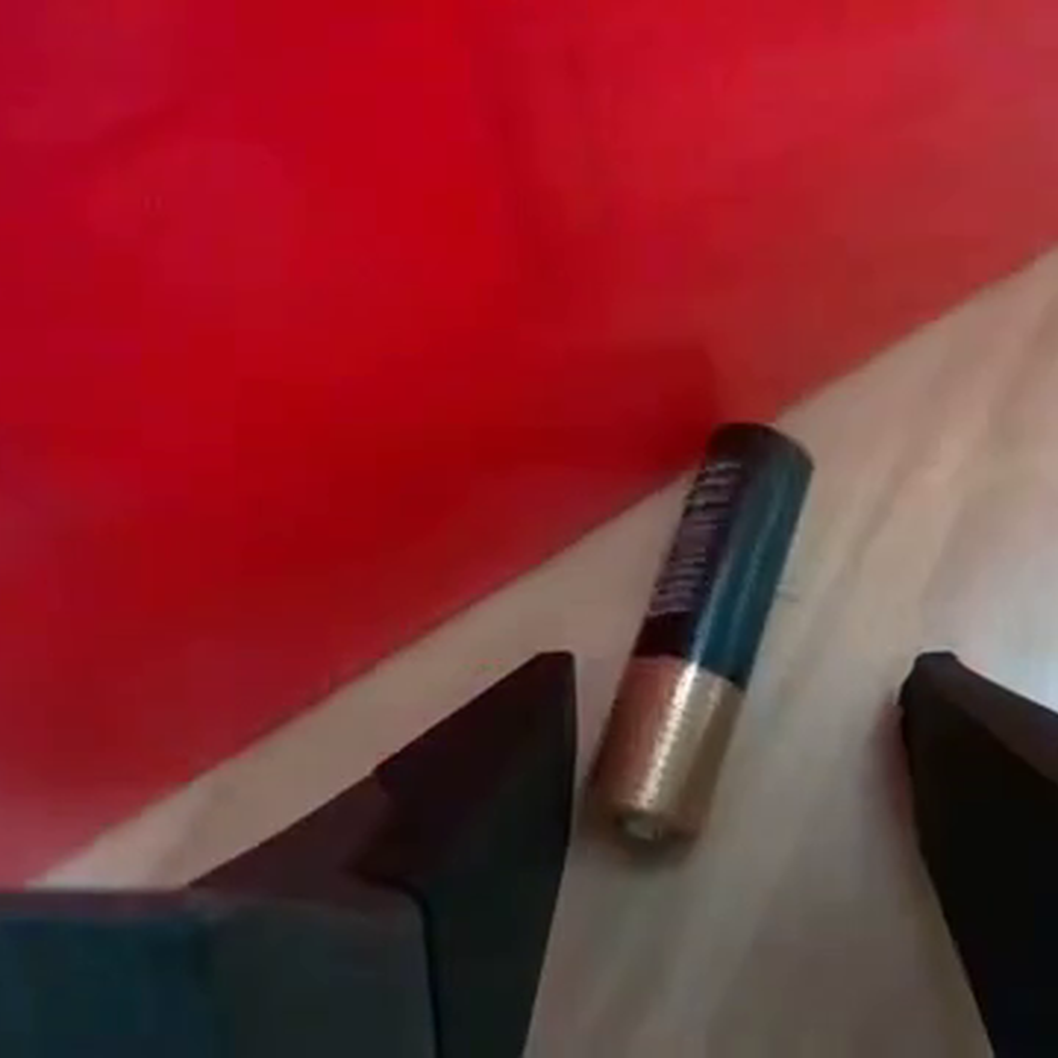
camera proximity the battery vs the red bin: The red bin.
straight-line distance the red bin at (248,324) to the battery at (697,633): 0.06 meters.
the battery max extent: 0.05 meters.
